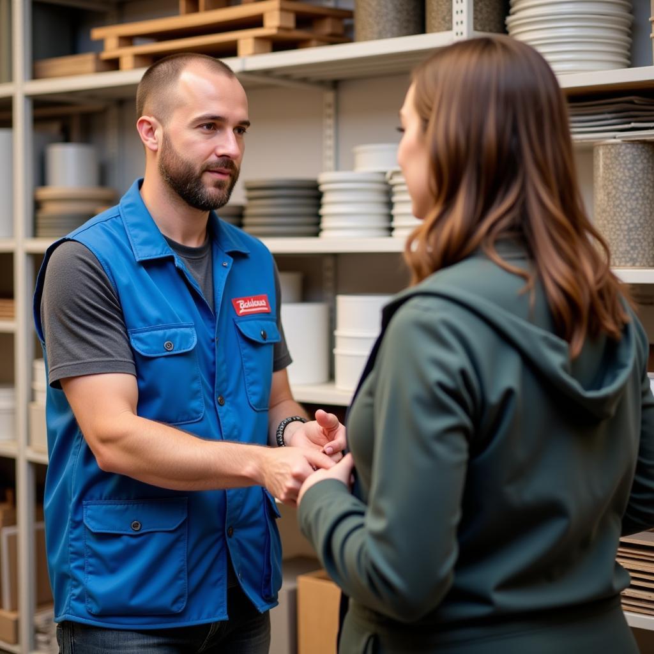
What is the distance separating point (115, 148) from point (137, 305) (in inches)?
74.5

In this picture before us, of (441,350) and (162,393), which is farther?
(162,393)

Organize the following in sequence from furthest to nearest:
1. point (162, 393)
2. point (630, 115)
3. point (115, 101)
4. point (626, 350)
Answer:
1. point (115, 101)
2. point (630, 115)
3. point (162, 393)
4. point (626, 350)

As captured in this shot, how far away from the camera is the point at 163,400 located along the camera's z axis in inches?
63.6

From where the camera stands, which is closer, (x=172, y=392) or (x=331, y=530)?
(x=331, y=530)

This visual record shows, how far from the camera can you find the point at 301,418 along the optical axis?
189 centimetres

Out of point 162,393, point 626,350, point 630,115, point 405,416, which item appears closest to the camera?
point 405,416

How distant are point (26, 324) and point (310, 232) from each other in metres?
1.08

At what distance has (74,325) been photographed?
5.12ft

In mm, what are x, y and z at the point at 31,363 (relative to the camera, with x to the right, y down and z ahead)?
(-985, 123, 3045)

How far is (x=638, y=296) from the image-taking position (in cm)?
230

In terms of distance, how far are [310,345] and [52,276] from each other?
106 cm

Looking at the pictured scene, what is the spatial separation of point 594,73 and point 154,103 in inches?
37.0

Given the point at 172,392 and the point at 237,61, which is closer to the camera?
the point at 172,392

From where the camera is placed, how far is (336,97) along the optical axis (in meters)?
2.81

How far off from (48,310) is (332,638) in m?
1.31

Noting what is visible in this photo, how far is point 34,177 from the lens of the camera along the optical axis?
3143 millimetres

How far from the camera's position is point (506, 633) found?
36.5 inches

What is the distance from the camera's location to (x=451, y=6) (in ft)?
7.11

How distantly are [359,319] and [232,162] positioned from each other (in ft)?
2.29

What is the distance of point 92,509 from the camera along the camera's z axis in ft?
5.34

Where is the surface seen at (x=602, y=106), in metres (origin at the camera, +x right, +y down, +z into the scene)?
(0.61, -0.49, 2.03)

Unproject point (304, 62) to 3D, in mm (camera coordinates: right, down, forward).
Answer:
(-59, -695, 2395)
